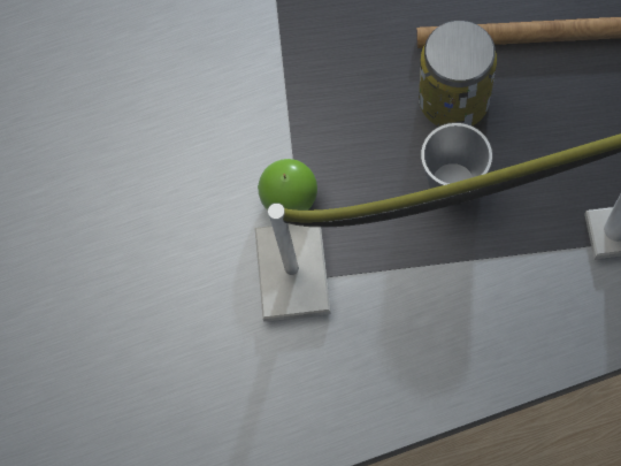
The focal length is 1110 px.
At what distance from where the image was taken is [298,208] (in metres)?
1.226

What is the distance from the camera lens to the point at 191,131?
4.315ft

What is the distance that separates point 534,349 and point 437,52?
0.336 metres

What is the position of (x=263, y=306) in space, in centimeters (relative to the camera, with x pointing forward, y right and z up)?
(121.8, -5.1, -8.1)

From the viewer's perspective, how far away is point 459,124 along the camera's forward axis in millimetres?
1203

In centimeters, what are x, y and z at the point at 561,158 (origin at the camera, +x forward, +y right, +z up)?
(100.9, 22.9, 6.8)

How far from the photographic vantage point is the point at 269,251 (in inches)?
48.80

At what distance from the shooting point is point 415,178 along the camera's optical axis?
1.273 metres

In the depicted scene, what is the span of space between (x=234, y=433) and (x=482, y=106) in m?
0.456

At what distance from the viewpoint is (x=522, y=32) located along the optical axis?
1.302 metres

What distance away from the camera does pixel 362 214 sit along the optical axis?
1.082 meters

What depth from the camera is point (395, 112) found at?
1.304m

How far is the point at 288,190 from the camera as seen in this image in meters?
1.214

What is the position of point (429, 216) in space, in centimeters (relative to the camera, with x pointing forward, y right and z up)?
(125.6, 13.5, 1.8)
